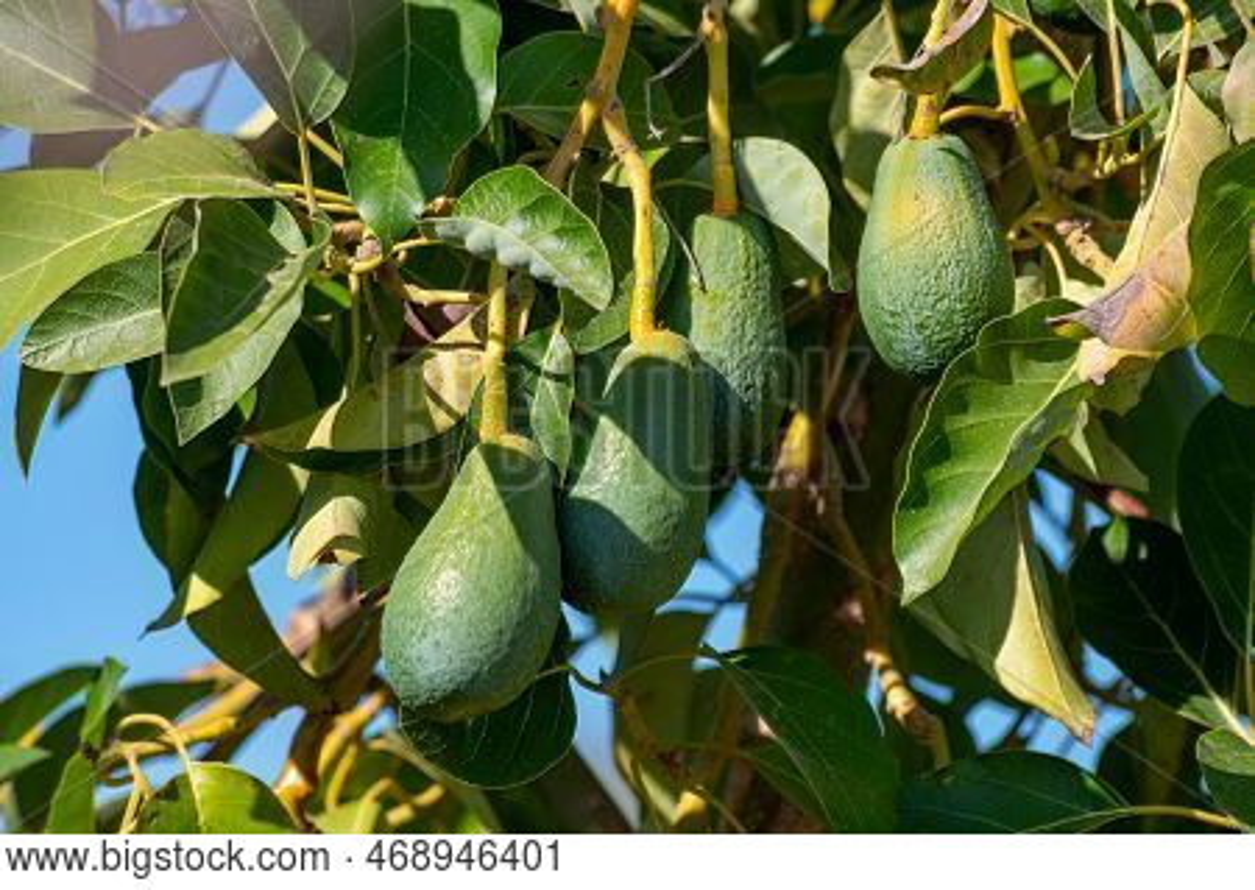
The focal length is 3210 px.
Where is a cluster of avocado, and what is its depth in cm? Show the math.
Location: (673, 439)
Edges: (389, 673), (980, 182)
Size in pixels = sqrt((980 - 389)**2 + (673 - 182)**2) = 768 px
Real size ~ 29.2 cm
Depth = focal length * real size / size in pixels = 3210 * 29.2 / 768 = 122.0 cm
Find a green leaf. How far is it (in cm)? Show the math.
Location: (983, 439)
Edges: (904, 601), (1063, 302)
Size in pixels = sqrt((1063 - 904)**2 + (601 - 302)**2) = 339 px
Real size ~ 13.6 cm
Depth = focal length * real size / size in pixels = 3210 * 13.6 / 339 = 128.8 cm
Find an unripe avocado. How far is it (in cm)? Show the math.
Location: (478, 590)
Edges: (436, 718), (525, 439)
Size in pixels = sqrt((525 - 436)**2 + (718 - 439)**2) = 293 px
Real size ~ 10.8 cm
Depth = focal length * real size / size in pixels = 3210 * 10.8 / 293 = 118.3 cm
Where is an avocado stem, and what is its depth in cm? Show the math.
Location: (640, 219)
Edges: (617, 99), (648, 333)
Size in pixels = sqrt((648 - 617)**2 + (333 - 99)**2) = 236 px
Real size ~ 9.4 cm
Depth = focal length * real size / size in pixels = 3210 * 9.4 / 236 = 127.9 cm
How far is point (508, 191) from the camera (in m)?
1.237
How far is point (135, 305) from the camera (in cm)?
126.7
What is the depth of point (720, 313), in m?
1.283
